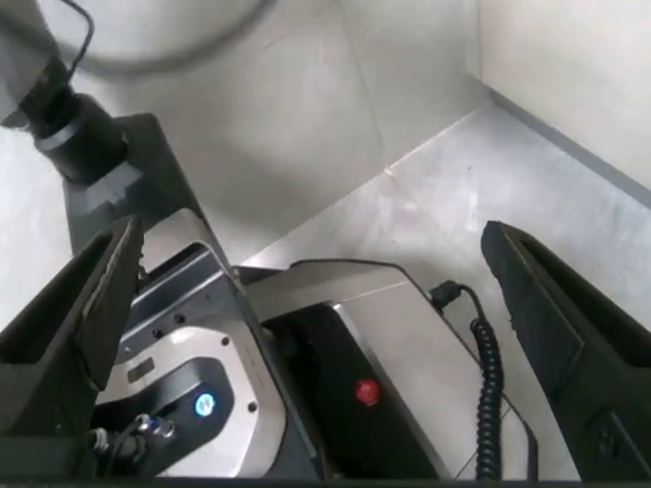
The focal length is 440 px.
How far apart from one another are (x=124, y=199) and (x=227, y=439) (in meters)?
0.281

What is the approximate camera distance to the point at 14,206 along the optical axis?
2.027ft

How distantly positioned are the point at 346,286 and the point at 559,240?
39.7 cm

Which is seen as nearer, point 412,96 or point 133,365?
point 133,365

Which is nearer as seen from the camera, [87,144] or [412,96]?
[87,144]

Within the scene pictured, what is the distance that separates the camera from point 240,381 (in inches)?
13.84

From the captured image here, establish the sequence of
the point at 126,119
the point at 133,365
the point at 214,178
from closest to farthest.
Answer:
the point at 133,365, the point at 126,119, the point at 214,178

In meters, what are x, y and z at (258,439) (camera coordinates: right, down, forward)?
(-0.051, 0.149, 0.332)

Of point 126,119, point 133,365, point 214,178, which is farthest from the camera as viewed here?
point 214,178

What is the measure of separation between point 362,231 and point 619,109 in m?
0.487

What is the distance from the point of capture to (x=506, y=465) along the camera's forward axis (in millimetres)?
472

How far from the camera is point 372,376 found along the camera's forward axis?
54.5 cm

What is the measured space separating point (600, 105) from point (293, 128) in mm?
440

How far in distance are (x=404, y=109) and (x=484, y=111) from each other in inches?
7.78

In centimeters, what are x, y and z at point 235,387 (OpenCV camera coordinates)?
(-7.3, 11.6, 35.2)

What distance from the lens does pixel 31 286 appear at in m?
0.732

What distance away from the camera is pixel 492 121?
92.9 cm

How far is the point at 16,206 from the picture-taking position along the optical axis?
0.620 meters

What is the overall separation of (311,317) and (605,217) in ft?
1.696

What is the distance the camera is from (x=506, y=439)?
487 millimetres

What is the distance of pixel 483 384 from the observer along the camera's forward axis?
50.5cm

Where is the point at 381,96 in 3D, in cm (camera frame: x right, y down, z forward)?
(9.8, -25.9, 79.3)

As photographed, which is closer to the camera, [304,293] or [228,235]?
[304,293]
